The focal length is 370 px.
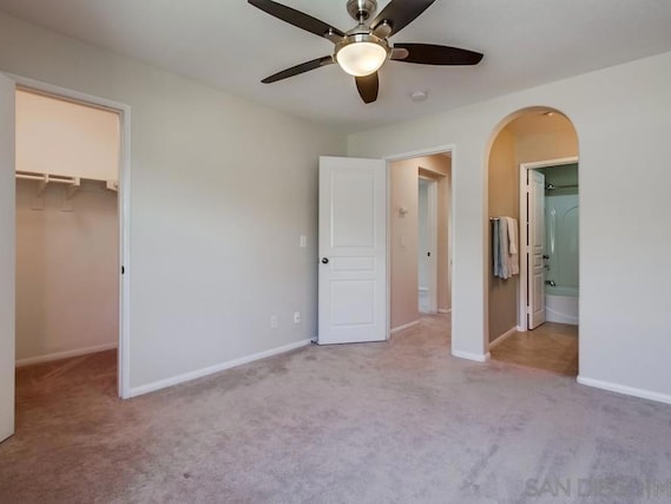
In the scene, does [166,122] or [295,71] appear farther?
[166,122]

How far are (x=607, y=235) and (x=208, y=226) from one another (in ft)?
10.3

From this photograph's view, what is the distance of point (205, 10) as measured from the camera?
6.70 ft

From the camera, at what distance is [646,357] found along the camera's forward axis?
2.69 meters

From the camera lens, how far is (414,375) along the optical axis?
10.1ft

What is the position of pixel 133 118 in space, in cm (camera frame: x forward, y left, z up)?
(264, 145, 96)

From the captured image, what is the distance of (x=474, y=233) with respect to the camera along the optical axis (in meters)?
3.49

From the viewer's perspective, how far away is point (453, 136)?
3591 mm

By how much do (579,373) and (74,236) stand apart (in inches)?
184

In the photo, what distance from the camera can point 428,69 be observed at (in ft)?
8.93

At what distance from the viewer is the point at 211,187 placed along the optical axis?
3.12 metres

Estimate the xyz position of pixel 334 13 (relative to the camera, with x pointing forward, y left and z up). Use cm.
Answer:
(208, 1, 133)

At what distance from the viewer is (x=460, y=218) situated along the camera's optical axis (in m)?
3.57

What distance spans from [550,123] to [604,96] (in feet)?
4.57

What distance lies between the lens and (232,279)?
3300mm

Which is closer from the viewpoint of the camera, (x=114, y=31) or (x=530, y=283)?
(x=114, y=31)

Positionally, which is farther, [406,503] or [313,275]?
[313,275]

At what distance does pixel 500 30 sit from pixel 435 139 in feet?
4.83

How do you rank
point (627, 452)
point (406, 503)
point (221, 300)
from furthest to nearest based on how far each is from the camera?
point (221, 300) → point (627, 452) → point (406, 503)

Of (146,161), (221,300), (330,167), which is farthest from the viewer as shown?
(330,167)

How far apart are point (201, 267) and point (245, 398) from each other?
112 centimetres

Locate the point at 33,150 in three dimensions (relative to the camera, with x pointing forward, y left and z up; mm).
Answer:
(3312, 2739, 920)

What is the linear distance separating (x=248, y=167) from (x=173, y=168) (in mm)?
720
